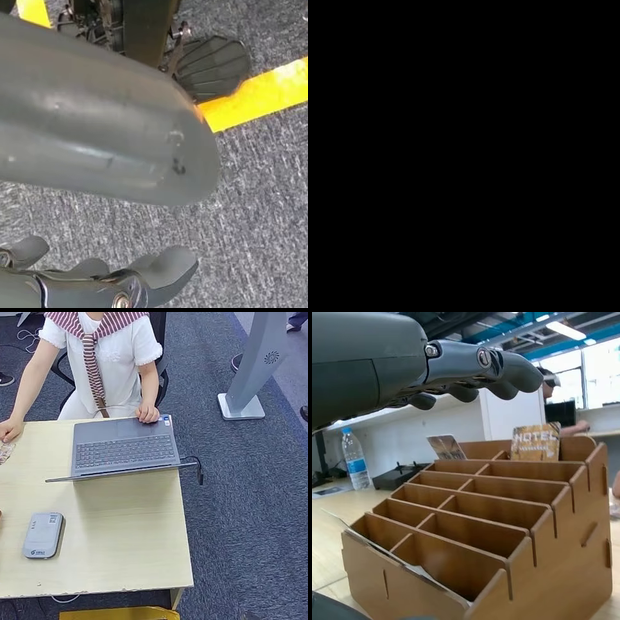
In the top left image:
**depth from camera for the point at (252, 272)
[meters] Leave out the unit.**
0.618

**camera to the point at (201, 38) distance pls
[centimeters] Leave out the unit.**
67.7

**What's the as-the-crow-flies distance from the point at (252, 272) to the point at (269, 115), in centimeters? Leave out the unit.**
23.1

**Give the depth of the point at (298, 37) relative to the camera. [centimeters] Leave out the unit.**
63.5

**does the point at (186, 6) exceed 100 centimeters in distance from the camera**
No

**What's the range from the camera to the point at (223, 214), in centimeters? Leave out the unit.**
63.9

